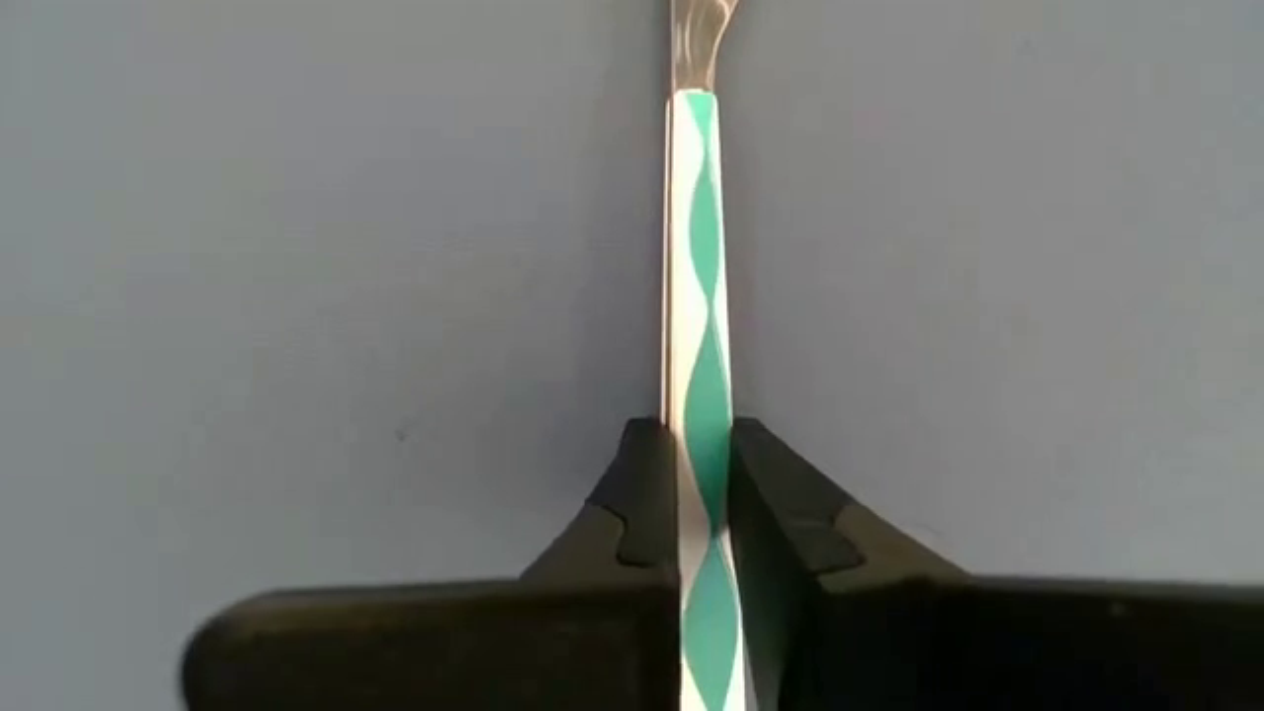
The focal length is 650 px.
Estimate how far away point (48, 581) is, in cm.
9.5
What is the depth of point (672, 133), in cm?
9.4
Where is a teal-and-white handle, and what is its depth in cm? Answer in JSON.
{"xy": [696, 354], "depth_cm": 9.7}
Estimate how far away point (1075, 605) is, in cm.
3.5
